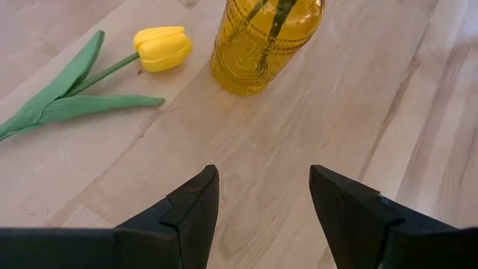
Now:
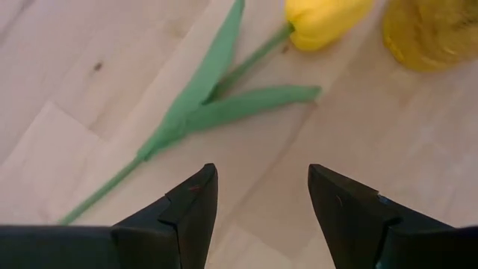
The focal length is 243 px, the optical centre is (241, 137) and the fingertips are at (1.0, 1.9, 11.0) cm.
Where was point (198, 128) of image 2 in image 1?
[53, 118]
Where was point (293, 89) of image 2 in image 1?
[142, 96]
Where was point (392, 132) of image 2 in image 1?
[218, 134]
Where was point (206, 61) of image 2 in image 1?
[65, 67]
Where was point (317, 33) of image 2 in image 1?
[153, 57]
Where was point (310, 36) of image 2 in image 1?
[148, 59]
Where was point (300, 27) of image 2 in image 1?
[141, 52]
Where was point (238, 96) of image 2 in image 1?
[91, 95]
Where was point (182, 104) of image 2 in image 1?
[40, 98]
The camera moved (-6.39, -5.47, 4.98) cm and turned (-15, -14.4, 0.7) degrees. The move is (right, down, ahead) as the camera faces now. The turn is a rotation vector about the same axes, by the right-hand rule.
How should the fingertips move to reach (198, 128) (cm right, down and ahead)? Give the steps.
In image 1: (53, 118)
Lens distortion: small
With the camera's turn undone = (53, 118) rotated by (15, 14.4, -0.7) degrees = (129, 60)
Parallax in x = 129 - 198 = -69 px
Pixels from centre = 129 - 241 = -112 px
Depth = (focal length * move right - pixels from centre * move ahead) / parallax = (243 * (-6.39) - (-112) * 4.98) / (-69) = (-1552.77 - (-557.76)) / (-69) = -995.01 / (-69) = 14.4 cm
Right of the camera = (x - centre x) * depth / focal length = (198 - 241) * 14.4 / 243 = -2.5 cm
Down from the camera = (y - centre y) * depth / focal length = (128 - 137) * 14.4 / 243 = -0.5 cm
Offset = (right, down, depth) - fingertips = (-2.5, -0.5, 14.4) - (1.0, 1.9, 11.0) = (-3.5, -2.4, 3.4) cm
Would closing now pinch that exact spot? no
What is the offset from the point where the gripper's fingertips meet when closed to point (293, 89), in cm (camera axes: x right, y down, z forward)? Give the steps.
In image 1: (142, 96)
Lens distortion: small
With the camera's turn undone = (142, 96) rotated by (15, 14.4, -0.7) degrees = (202, 32)
Parallax in x = 202 - 293 = -91 px
Pixels from centre = 202 - 241 = -39 px
Depth = (focal length * move right - pixels from centre * move ahead) / parallax = (243 * (-6.39) - (-39) * 4.98) / (-91) = (-1552.77 - (-194.22)) / (-91) = -1358.55 / (-91) = 14.9 cm
Right of the camera = (x - centre x) * depth / focal length = (293 - 241) * 14.9 / 243 = 3.2 cm
Down from the camera = (y - centre y) * depth / focal length = (89 - 137) * 14.9 / 243 = -2.9 cm
Offset = (right, down, depth) - fingertips = (3.2, -2.9, 14.9) - (1.0, 1.9, 11.0) = (2.2, -4.8, 3.9) cm
Would closing now pinch that exact spot? no
